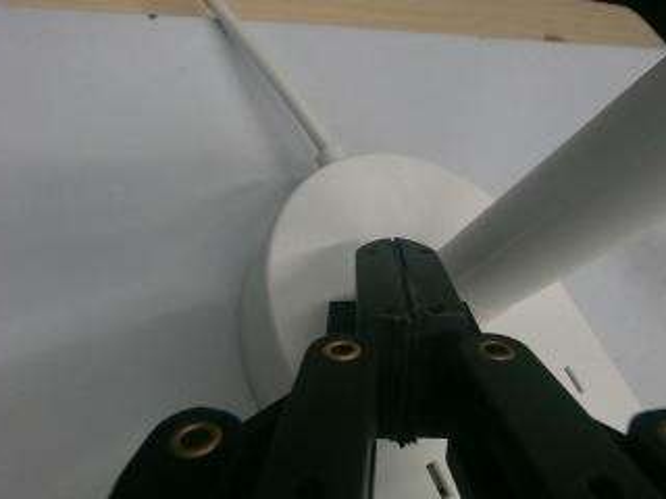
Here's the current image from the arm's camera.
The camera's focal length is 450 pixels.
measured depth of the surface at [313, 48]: 205 millimeters.
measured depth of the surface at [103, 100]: 148 millimeters.
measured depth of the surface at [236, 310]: 132 millimeters.
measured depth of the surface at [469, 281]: 88 millimeters.
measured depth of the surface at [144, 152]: 145 millimeters.
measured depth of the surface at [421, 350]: 75 millimeters.
